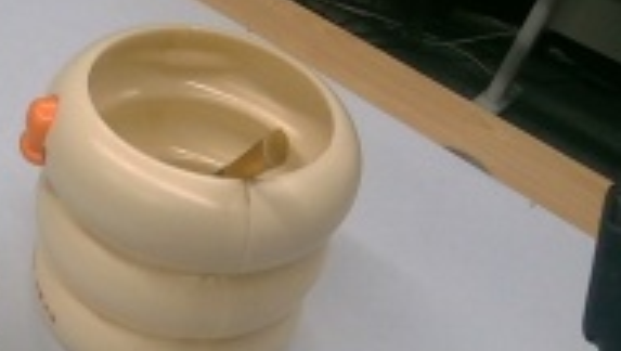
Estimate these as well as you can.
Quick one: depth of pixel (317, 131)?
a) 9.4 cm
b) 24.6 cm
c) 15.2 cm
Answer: b
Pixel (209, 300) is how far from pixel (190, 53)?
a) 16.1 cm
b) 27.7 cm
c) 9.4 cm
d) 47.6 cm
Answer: c
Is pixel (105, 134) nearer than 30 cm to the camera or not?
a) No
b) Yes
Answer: b
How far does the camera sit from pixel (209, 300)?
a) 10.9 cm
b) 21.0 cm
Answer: b
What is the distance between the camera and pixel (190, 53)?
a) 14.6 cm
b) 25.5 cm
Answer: b
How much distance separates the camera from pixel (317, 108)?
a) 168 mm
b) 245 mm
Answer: b
